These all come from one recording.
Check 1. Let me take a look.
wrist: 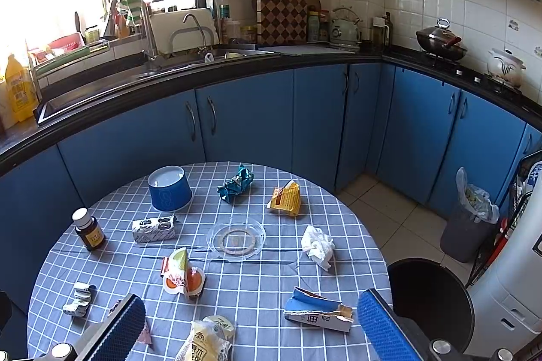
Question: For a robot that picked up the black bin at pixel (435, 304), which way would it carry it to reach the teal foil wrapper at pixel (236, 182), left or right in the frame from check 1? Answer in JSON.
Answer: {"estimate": "left"}

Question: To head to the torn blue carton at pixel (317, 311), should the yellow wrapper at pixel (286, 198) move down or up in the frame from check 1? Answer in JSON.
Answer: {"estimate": "down"}

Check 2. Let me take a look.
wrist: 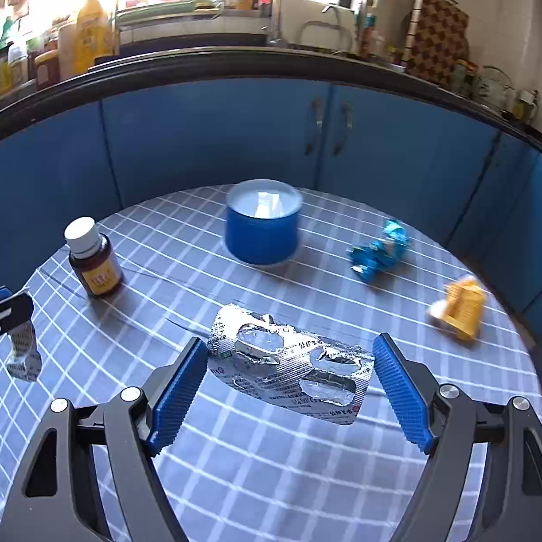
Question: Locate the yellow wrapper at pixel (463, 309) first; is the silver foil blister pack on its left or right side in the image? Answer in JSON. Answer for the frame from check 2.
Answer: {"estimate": "left"}

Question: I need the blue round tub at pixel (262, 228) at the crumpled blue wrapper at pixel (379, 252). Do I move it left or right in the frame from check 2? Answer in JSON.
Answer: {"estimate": "right"}

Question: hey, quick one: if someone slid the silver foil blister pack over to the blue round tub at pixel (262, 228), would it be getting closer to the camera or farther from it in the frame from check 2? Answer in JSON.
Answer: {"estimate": "farther"}

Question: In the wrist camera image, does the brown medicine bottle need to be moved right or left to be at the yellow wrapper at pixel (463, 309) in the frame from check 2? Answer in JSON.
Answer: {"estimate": "right"}

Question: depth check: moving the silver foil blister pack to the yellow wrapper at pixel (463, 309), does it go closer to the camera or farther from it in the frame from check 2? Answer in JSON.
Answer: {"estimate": "farther"}

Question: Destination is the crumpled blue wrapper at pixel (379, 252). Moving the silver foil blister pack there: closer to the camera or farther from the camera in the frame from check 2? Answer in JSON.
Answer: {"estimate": "farther"}

